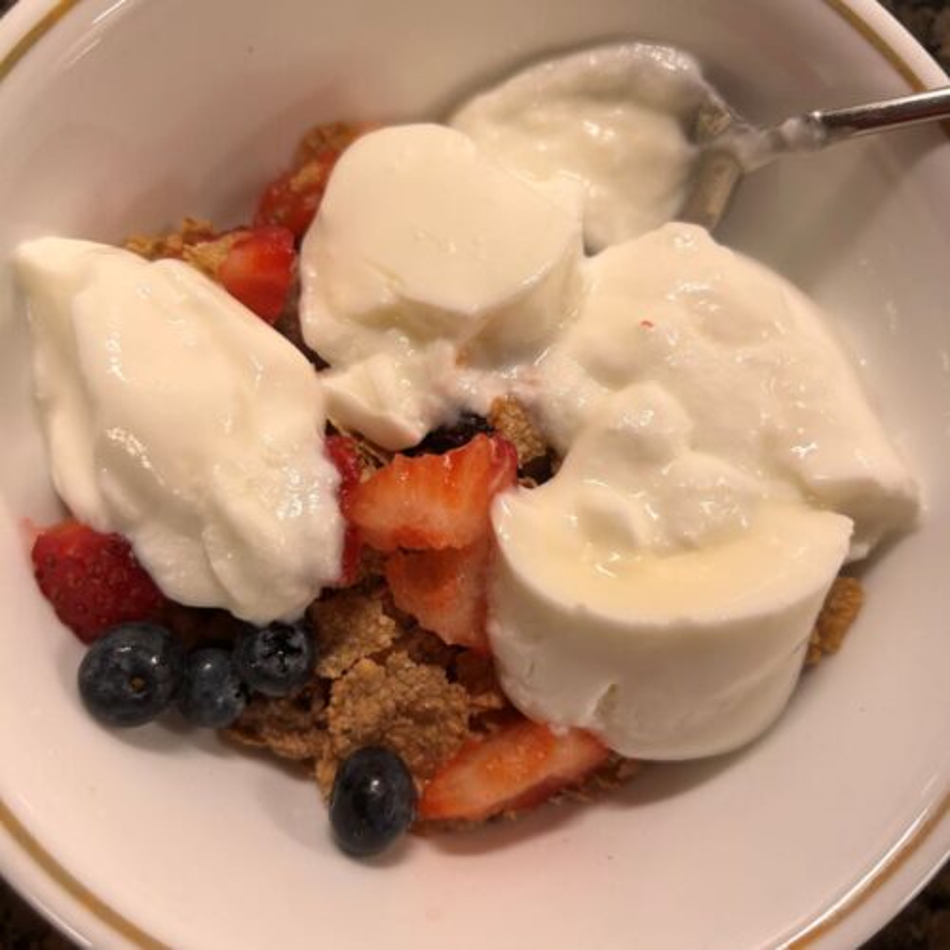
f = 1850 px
What would the strawberry slice with white core @ <510, 772> measure tip to tip? -> 2.7 cm
Measure the width of the blueberry @ <371, 800> from the image. -> 1.1 cm
Quick check: width of the strawberry slice with white core @ <510, 772>? -> 1.2 cm
